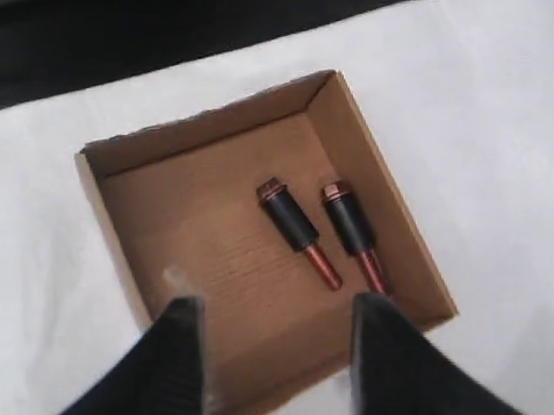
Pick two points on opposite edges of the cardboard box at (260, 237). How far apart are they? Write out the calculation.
Real size ≈ 15.0 cm
Endpoints: (200, 114), (328, 375)
Apparent size = sqrt((328 - 200)^2 + (375 - 114)^2) = 291 px
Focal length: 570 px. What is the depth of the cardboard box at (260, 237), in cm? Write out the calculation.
Depth = focal length * real size / apparent size = 570 * 15.0 / 291 = 29.4 cm
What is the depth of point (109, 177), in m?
0.316
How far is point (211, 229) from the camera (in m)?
0.322
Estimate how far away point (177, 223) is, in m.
0.319
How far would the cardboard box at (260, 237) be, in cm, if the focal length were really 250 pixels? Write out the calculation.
Depth = focal length * real size / apparent size = 250 * 15.0 / 291 = 12.9 cm
